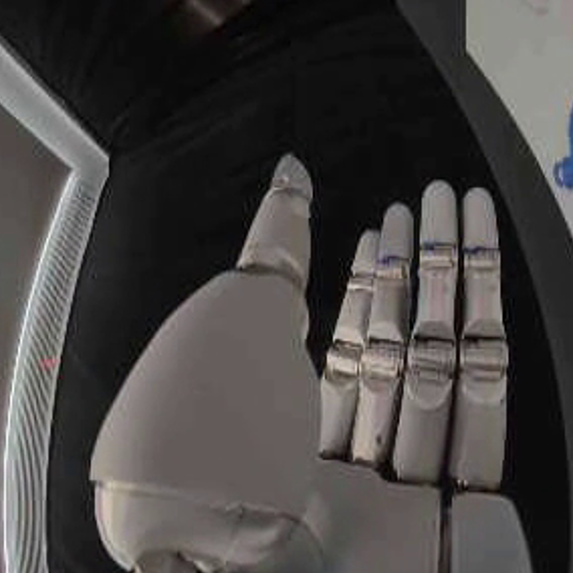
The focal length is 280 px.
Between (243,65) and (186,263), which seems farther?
(243,65)

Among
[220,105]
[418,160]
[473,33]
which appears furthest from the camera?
[220,105]

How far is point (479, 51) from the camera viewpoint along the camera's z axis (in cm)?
24.1

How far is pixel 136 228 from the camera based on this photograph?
1.183 m

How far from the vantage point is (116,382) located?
3.176ft

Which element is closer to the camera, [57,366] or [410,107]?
[410,107]

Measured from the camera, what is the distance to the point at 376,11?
90.4 cm

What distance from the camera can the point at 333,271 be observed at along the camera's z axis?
696mm

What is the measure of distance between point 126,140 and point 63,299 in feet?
2.894

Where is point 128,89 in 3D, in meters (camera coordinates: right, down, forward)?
(-0.885, -0.884, 1.250)

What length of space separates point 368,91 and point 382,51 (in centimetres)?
19.0

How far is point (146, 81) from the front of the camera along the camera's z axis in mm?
1225

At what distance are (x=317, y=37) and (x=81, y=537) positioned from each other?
2072mm

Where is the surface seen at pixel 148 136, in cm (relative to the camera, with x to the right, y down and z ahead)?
(-80.8, -70.8, 141.2)

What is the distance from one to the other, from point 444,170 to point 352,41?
624 millimetres

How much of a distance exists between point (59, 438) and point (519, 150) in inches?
74.53

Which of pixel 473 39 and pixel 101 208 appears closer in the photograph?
pixel 473 39

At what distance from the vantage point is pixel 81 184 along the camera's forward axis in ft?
4.687

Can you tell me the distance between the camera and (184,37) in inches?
41.55

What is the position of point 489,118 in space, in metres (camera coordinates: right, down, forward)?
(0.262, -0.180, 0.274)

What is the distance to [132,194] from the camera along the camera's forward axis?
1.301 metres

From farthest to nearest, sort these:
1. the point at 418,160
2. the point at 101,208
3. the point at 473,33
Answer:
the point at 101,208 → the point at 418,160 → the point at 473,33

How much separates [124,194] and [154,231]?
467 millimetres
